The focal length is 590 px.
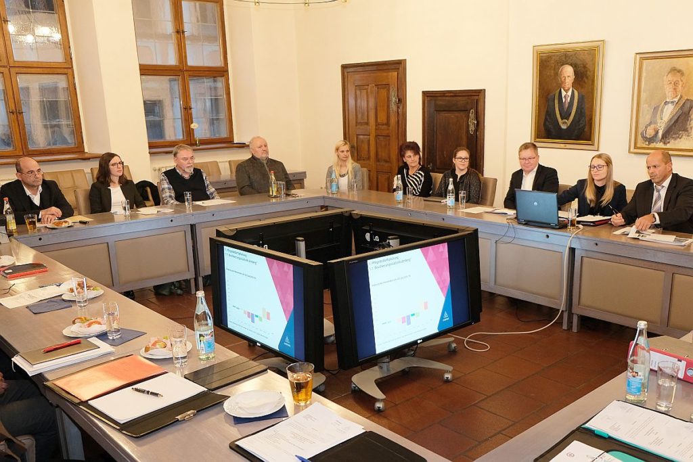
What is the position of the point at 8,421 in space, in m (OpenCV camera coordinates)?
(-1.40, 0.79, 2.45)

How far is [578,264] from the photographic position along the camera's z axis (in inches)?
166

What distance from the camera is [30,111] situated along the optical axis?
24.7ft

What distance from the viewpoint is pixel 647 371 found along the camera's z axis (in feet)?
6.40

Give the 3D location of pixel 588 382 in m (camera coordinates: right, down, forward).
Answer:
(1.45, 0.91, 3.54)

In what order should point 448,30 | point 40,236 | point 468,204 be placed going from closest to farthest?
point 40,236, point 468,204, point 448,30

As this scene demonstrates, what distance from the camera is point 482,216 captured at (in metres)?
4.88

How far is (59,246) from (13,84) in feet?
12.3

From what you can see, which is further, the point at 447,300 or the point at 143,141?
the point at 143,141

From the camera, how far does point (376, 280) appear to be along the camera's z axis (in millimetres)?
2840

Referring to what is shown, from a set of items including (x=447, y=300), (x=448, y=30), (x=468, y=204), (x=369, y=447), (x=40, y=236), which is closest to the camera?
(x=369, y=447)

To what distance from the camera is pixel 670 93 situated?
5488 mm

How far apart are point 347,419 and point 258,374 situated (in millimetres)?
488

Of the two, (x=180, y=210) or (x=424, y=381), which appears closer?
(x=424, y=381)

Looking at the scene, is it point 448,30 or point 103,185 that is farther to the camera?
point 448,30

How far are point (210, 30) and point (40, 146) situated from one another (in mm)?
3040

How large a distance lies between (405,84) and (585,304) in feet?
15.0

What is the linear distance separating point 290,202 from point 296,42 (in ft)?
14.6

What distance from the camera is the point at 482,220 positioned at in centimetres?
476

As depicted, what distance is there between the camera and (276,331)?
266 centimetres

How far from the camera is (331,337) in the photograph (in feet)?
13.4

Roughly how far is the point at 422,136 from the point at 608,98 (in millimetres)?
2469

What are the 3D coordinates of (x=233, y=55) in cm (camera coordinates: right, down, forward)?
(-176, -275, 925)
